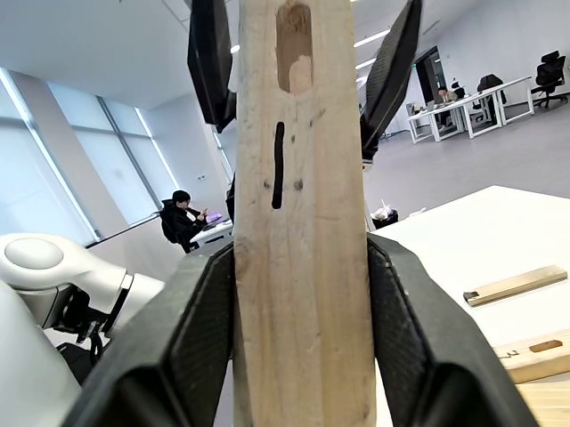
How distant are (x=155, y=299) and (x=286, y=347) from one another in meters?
0.038

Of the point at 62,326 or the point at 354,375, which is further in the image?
the point at 62,326

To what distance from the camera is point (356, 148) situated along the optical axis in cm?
8.5

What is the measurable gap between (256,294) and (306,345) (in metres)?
0.021

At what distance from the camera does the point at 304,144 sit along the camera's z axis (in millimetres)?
86

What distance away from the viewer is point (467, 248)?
0.517 metres

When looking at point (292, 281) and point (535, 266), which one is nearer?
point (292, 281)

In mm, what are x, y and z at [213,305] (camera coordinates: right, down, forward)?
(-20, 20, 69)

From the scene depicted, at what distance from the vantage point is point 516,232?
50.0 cm

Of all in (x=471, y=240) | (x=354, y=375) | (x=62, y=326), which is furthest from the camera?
(x=471, y=240)

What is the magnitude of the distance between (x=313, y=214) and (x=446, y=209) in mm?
744

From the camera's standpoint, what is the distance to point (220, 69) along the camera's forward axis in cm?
10.8

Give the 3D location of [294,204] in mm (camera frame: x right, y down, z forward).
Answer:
(0, -7, 83)

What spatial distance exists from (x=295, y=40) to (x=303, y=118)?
33 mm

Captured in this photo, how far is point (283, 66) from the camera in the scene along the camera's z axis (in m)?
0.096

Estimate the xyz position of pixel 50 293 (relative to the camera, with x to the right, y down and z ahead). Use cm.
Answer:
(-26.2, 7.1, 29.0)

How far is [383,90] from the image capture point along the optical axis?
0.100 m

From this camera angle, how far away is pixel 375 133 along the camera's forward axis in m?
0.108

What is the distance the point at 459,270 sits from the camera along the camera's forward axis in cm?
46.4

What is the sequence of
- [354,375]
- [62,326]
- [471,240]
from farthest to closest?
[471,240], [62,326], [354,375]

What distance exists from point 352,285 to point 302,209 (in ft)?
0.088

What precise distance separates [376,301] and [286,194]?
0.134ft

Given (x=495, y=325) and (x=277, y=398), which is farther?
(x=495, y=325)
